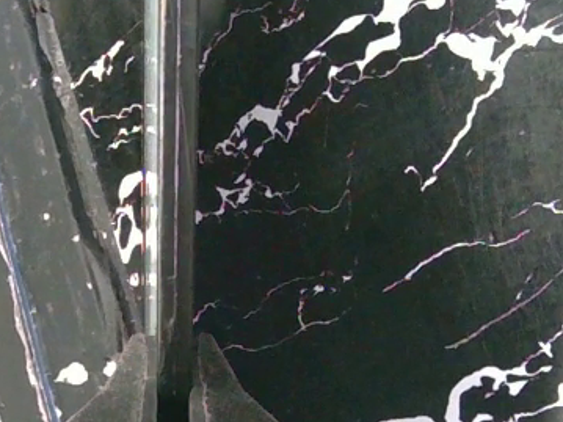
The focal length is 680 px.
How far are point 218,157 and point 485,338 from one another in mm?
132

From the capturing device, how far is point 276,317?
11.04 inches

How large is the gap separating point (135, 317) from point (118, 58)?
129 mm

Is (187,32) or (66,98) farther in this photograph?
(66,98)

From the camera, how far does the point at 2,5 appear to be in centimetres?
39.6

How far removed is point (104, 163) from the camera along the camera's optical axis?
343 mm

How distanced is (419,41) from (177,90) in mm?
159

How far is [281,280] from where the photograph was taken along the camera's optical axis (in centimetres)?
27.9

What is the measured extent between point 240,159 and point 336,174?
47mm

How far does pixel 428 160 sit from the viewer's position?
244 millimetres

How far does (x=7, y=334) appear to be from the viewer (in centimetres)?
39.8

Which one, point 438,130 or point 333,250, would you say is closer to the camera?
point 438,130

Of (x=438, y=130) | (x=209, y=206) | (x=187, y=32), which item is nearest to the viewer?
(x=187, y=32)

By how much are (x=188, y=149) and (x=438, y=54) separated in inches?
6.18

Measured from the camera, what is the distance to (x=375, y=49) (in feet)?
0.837

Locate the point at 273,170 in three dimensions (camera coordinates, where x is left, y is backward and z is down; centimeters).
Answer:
(0.4, -28.2, -1.6)

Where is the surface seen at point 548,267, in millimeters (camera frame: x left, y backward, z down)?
(-81, -221, 18)

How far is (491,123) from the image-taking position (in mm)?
232

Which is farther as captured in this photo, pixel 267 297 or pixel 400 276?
pixel 267 297

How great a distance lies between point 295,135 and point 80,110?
0.455ft

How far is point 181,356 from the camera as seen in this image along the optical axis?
11.4cm

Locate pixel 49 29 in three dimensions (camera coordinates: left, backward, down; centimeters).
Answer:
(12.9, -36.8, -10.1)

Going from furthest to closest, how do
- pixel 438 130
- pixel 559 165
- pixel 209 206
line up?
1. pixel 209 206
2. pixel 438 130
3. pixel 559 165
